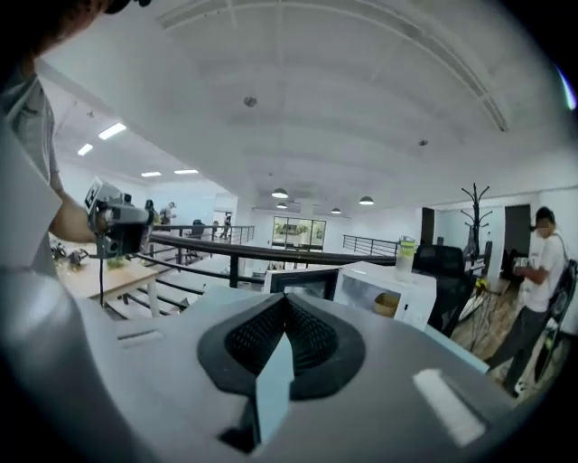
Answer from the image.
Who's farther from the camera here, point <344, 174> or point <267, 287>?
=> point <344, 174>
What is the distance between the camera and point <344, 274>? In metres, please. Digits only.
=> 0.65
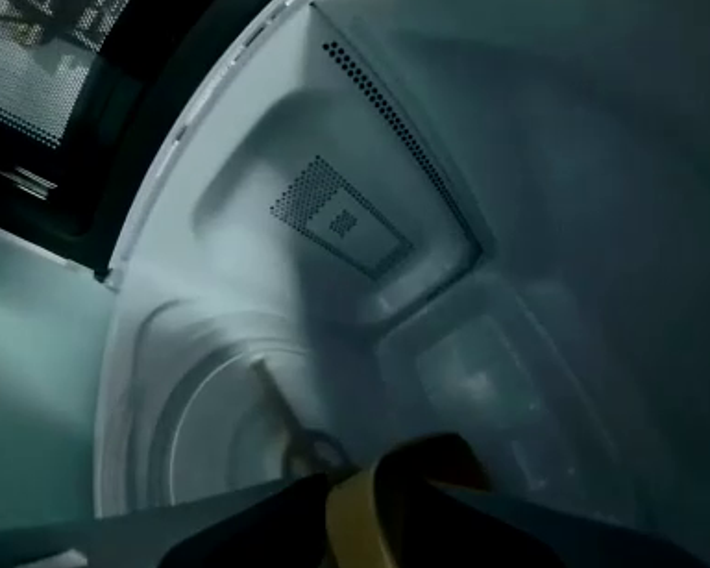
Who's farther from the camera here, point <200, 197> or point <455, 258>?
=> point <455, 258>
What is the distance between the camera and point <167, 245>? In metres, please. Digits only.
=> 0.17
